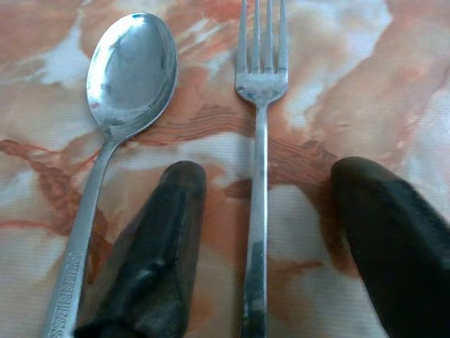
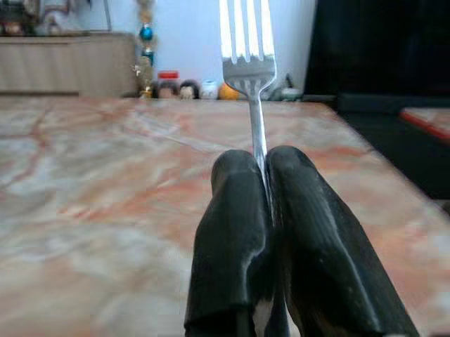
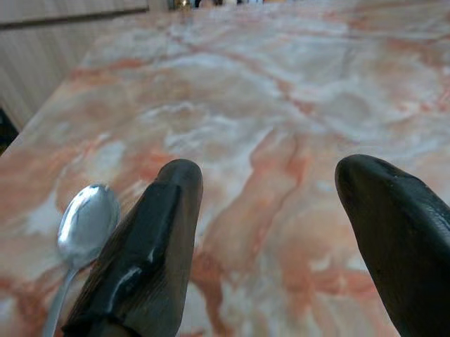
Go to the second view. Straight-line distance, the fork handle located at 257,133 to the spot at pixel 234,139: 0.426 m.
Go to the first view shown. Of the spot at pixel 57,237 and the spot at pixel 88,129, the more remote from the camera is the spot at pixel 88,129.
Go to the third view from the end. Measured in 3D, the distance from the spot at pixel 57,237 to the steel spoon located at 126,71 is 0.070 m.
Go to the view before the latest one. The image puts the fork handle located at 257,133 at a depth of 0.109 m.
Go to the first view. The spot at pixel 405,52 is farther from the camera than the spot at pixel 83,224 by 0.030 m.
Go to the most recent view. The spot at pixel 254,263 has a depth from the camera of 0.168 m.
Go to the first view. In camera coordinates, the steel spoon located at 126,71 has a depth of 0.117 m.
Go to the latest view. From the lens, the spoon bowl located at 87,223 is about 0.185 m away.
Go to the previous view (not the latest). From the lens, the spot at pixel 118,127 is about 0.591 m away.
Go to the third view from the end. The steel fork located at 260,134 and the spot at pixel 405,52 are 0.080 m apart.
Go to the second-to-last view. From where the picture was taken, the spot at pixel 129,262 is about 0.252 m away.
